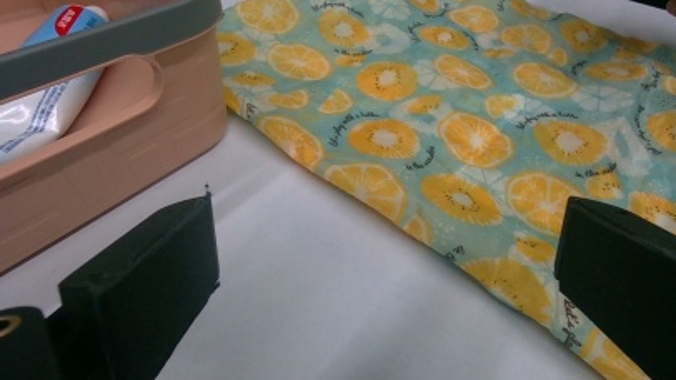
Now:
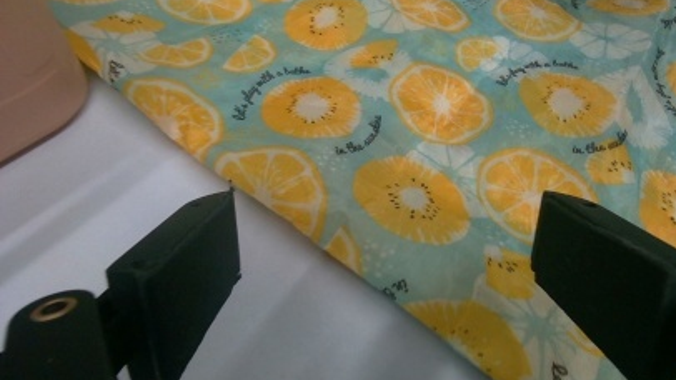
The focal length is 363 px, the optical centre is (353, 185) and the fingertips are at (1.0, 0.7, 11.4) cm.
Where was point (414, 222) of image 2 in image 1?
[465, 211]
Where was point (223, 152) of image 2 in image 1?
[330, 164]
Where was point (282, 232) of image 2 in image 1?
[372, 218]
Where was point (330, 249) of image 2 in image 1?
[408, 228]
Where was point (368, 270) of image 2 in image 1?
[436, 241]
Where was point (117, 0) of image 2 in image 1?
[244, 63]
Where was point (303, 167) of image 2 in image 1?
[387, 175]
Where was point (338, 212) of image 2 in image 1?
[414, 202]
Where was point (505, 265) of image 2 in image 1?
[529, 243]
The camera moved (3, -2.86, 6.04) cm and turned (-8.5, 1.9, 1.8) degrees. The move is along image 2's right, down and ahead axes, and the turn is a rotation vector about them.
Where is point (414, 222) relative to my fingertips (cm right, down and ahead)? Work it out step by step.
Same point in image 1: (465, 211)
Lens distortion: small
With the camera's turn undone = (465, 211) rotated by (8.5, -1.9, -1.8) degrees = (452, 154)
Disparity in y = 154 - 222 = -68 px
Pixels from centre = 154 - 185 = -31 px
Depth = (focal length * move down - pixels from centre * move ahead) / disparity = (363 * (-2.86) - (-31) * 6.04) / (-68) = (-1038.18 - (-187.24)) / (-68) = -850.94 / (-68) = 12.5 cm
Right of the camera = (x - centre x) * depth / focal length = (414 - 353) * 12.5 / 363 = 2.1 cm
Down from the camera = (y - centre y) * depth / focal length = (222 - 185) * 12.5 / 363 = 1.3 cm
From the fingertips = (right, down, depth) - fingertips = (2.1, 1.3, 12.5) - (1.0, 0.7, 11.4) = (1.1, 0.6, 1.1) cm
Would closing now pinch that exact spot? maybe
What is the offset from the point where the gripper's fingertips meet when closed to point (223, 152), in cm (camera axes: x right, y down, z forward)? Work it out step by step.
Same point in image 1: (330, 164)
Lens distortion: small
With the camera's turn undone = (330, 164) rotated by (8.5, -1.9, -1.8) degrees = (316, 110)
Disparity in x = 316 - 223 = 93 px
Pixels from centre = 316 - 353 = -37 px
Depth = (focal length * move right - pixels from centre * move ahead) / disparity = (363 * 3 - (-37) * 6.04) / 93 = (1089 - (-223.48)) / 93 = 1312.48 / 93 = 14.1 cm
Right of the camera = (x - centre x) * depth / focal length = (223 - 353) * 14.1 / 363 = -5.0 cm
Down from the camera = (y - centre y) * depth / focal length = (152 - 185) * 14.1 / 363 = -1.3 cm
From the fingertips = (right, down, depth) - fingertips = (-5.0, -1.3, 14.1) - (1.0, 0.7, 11.4) = (-6.0, -2.0, 2.7) cm
Would closing now pinch that exact spot? no
